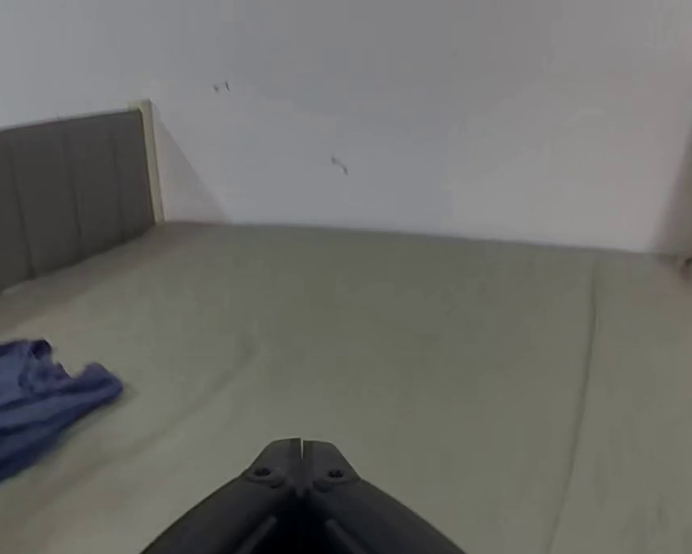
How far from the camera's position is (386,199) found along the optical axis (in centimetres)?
114.4

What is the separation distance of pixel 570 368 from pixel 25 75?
191.7 centimetres

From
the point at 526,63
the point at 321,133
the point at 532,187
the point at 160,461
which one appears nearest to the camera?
the point at 160,461

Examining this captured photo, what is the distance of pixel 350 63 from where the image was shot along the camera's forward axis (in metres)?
1.040

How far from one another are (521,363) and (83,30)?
156.7 centimetres

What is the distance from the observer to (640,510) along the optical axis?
0.331 metres

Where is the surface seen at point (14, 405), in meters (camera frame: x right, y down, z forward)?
(-0.399, 0.165, 0.447)

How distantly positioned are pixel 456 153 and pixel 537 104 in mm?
227

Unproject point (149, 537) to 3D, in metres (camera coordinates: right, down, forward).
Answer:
(-0.158, 0.221, 0.320)

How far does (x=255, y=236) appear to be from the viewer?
44.96 inches

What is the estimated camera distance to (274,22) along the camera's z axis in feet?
3.444

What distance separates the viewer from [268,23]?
1056 mm

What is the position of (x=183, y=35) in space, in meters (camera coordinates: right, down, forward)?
(-0.452, -0.689, 1.126)

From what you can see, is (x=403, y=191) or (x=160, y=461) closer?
(x=160, y=461)

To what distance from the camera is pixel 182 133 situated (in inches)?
48.88

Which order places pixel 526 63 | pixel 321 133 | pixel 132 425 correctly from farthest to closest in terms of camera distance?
1. pixel 321 133
2. pixel 526 63
3. pixel 132 425

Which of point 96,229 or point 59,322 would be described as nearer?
point 59,322

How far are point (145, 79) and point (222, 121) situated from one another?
12.20 inches

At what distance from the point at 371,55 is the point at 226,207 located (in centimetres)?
59.4

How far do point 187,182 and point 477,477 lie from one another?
1.177 m

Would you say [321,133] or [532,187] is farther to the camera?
[321,133]

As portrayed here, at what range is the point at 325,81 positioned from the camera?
1075 mm

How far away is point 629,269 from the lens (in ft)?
2.866
